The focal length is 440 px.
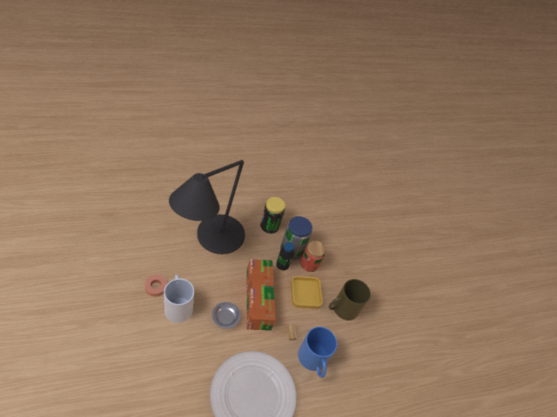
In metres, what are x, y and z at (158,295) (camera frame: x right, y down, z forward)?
(-0.365, 0.267, 1.326)

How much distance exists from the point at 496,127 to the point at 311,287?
1463 millimetres

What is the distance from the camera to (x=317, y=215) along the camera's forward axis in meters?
1.658

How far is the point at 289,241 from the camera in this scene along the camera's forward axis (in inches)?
56.53

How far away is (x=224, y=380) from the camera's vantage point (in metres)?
1.196

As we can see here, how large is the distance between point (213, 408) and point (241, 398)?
81mm

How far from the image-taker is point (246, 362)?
4.065 ft

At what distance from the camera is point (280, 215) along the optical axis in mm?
1487

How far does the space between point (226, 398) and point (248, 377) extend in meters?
0.082

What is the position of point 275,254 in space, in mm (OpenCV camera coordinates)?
(-11, 158, 1508)

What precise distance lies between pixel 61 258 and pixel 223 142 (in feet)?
2.553

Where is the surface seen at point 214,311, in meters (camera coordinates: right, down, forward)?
(-0.193, 0.312, 1.317)

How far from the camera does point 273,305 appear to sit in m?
1.299

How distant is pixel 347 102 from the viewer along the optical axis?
7.104 feet

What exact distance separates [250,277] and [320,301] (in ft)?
0.809

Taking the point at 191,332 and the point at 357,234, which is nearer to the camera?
the point at 191,332

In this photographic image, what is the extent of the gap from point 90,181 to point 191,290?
24.21 inches

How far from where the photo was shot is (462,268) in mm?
1621

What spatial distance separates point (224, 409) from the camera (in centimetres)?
114.9
